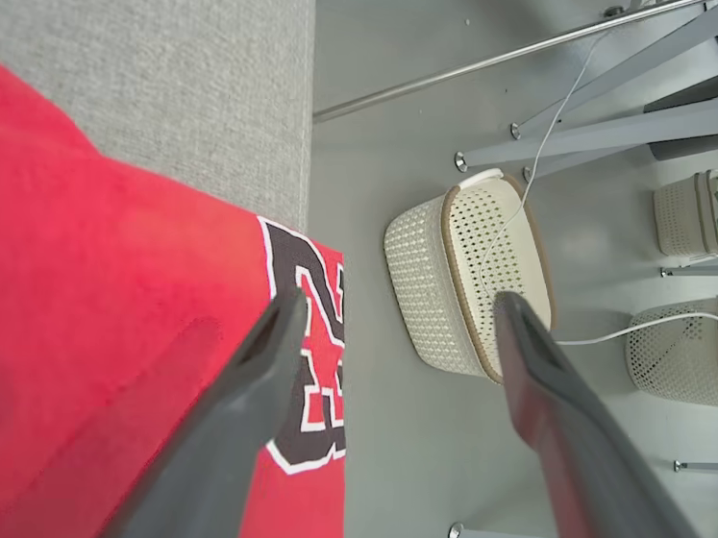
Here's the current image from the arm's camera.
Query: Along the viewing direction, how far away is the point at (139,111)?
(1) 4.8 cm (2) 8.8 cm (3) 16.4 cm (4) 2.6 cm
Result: 3
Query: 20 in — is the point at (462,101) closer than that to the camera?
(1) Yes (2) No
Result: 2
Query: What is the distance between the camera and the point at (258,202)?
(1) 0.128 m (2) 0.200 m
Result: 2
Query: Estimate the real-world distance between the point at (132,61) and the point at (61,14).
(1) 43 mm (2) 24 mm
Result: 2
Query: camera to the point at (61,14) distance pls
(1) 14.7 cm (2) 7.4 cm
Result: 1
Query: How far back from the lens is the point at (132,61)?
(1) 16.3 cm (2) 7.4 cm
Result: 1
